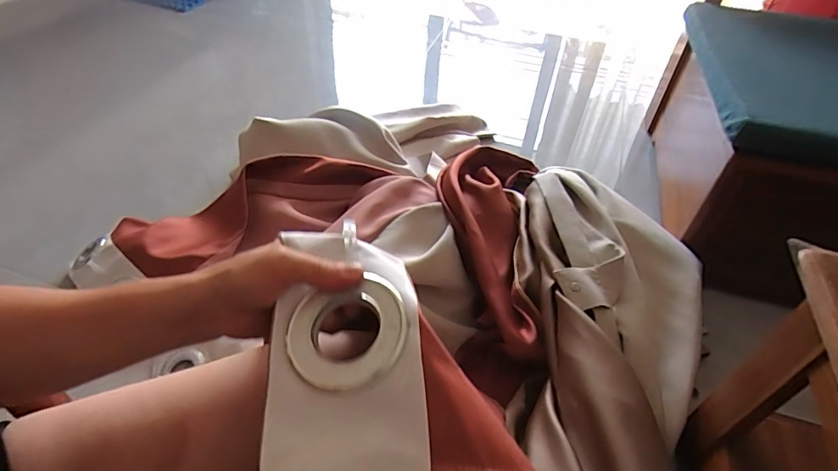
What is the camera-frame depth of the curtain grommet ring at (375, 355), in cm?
31.6
